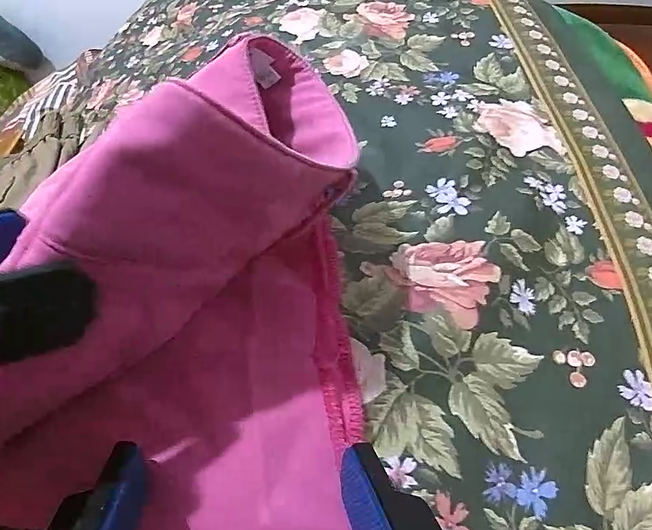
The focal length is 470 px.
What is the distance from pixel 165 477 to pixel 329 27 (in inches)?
14.39

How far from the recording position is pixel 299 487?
10.5 cm

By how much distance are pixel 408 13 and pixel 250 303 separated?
0.34 m

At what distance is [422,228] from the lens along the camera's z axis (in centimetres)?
22.0

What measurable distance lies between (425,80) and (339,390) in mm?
266

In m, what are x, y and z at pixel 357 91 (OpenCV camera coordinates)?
(0.026, -0.124, 0.318)

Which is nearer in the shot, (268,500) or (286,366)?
(268,500)

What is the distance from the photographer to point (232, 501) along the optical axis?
0.10 metres

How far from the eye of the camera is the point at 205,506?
0.330 feet

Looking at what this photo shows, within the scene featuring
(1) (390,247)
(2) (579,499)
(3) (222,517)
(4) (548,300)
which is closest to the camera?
(3) (222,517)

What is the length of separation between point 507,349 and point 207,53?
13.82 inches

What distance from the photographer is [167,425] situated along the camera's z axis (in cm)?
11.0

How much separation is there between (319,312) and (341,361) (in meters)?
0.02

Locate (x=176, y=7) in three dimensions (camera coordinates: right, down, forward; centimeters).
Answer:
(-20.7, -41.1, 62.0)

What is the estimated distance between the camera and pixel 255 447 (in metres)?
0.11

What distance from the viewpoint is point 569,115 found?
0.886 feet

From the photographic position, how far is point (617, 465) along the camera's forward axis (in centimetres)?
13.1

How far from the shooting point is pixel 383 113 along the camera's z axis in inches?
11.68

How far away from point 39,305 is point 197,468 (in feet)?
0.19

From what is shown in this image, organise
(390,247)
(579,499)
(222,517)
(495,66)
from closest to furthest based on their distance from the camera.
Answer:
(222,517), (579,499), (390,247), (495,66)

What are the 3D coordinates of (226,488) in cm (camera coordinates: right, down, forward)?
(-2.3, 5.5, 10.4)

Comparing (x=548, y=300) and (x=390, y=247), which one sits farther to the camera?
(x=390, y=247)
